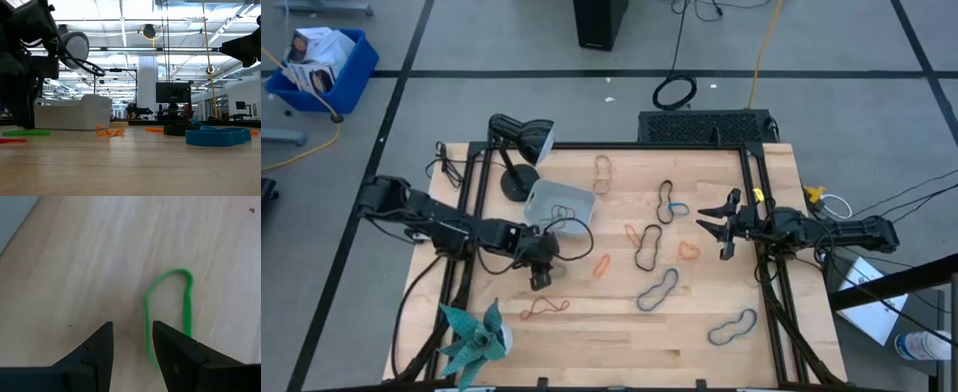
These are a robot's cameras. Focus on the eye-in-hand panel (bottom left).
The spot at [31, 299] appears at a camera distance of 10.4 centimeters.
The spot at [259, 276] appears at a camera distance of 13.9 centimeters.
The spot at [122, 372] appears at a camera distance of 11.4 centimeters.
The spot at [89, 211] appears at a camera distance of 11.5 centimeters.
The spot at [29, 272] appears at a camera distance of 10.5 centimeters.
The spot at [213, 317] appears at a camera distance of 13.0 centimeters.
